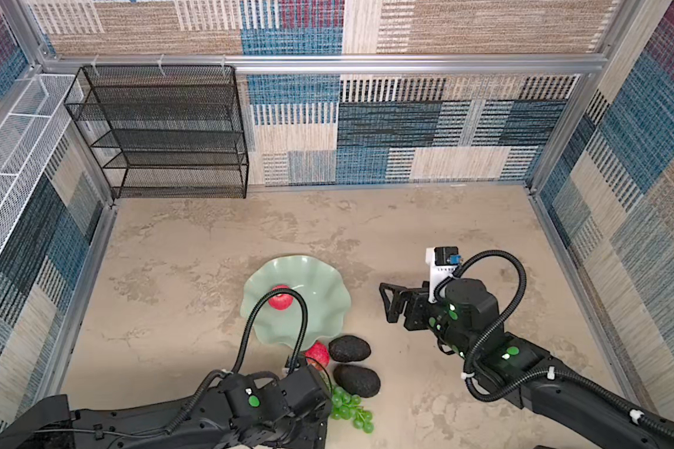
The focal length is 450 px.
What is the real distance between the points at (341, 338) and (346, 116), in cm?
54.0
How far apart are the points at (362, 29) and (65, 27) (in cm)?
60.7
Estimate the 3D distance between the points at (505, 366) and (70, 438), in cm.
52.0
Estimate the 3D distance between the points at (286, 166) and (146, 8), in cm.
50.4
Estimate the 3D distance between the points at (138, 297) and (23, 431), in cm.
59.2
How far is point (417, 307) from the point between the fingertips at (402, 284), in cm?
10.7
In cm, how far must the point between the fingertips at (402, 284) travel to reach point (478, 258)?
17.3
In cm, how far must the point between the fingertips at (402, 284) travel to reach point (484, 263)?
17.4
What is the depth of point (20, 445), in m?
0.437
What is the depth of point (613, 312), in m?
0.976
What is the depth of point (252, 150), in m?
1.175
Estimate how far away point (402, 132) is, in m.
1.149
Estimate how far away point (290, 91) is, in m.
1.049
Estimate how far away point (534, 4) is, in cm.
89.5
